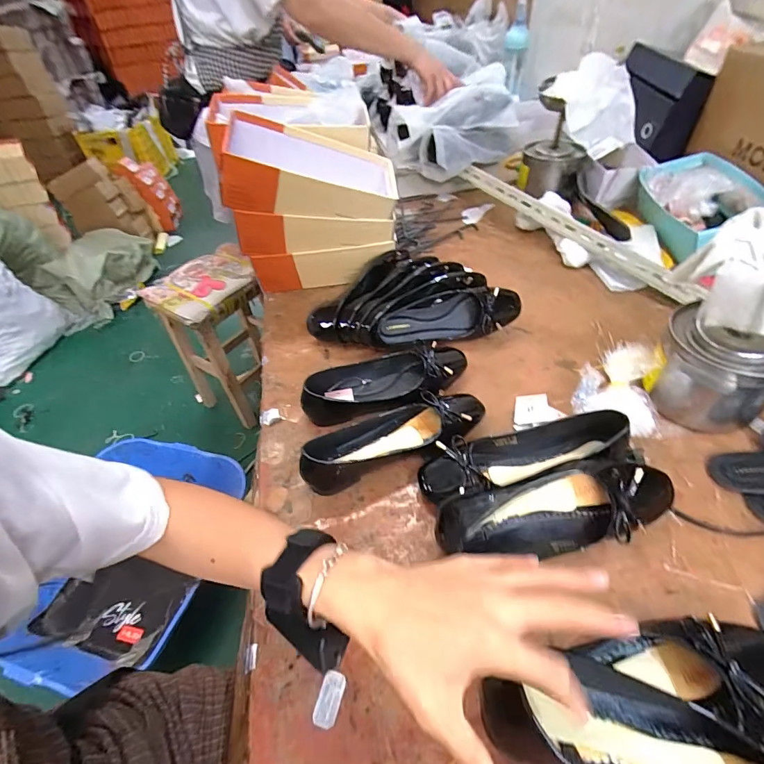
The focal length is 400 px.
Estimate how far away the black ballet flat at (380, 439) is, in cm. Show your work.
Endpoints: (301, 476), (477, 398)
Physical span ≈ 24.4 cm
Apparent span = √((477 − 301)² + (476 − 398)²) = 193 px
Depth = focal length × physical span ÷ apparent span = 400 × 24.4 ÷ 193 = 50.6 cm
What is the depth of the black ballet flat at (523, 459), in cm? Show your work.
Endpoints: (418, 482), (630, 425)
Physical span ≈ 25.5 cm
Apparent span = √((630 − 418)² + (482 − 425)²) = 220 px
Depth = focal length × physical span ÷ apparent span = 400 × 25.5 ÷ 220 = 46.4 cm
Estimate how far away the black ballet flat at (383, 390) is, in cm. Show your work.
Endpoints: (300, 404), (466, 357)
Physical span ≈ 25.0 cm
Apparent span = √((466 − 300)² + (404 − 357)²) = 173 px
Depth = focal length × physical span ÷ apparent span = 400 × 25.0 ÷ 173 = 57.8 cm
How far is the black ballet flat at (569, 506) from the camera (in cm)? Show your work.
Endpoints: (436, 538), (674, 490)
Physical span ≈ 25.1 cm
Apparent span = √((674 − 436)² + (538 − 490)²) = 243 px
Depth = focal length × physical span ÷ apparent span = 400 × 25.1 ÷ 243 = 41.3 cm
